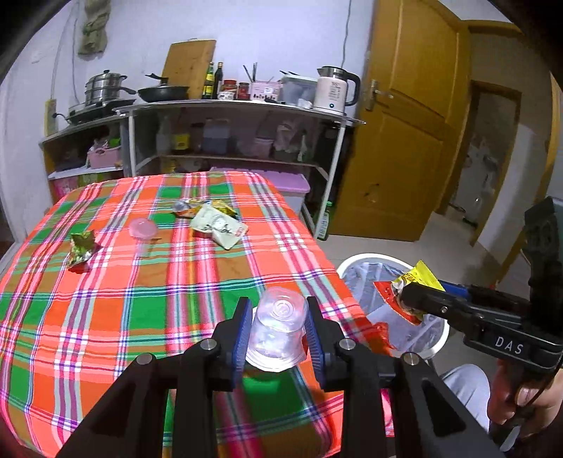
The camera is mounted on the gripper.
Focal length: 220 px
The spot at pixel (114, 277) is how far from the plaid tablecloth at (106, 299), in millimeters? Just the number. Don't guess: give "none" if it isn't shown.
38
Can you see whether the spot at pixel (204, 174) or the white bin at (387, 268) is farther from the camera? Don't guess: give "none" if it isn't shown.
spot at pixel (204, 174)
